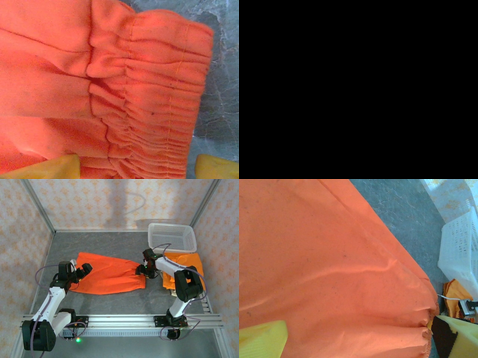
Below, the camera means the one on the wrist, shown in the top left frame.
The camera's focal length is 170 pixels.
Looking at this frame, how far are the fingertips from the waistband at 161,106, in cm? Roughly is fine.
4
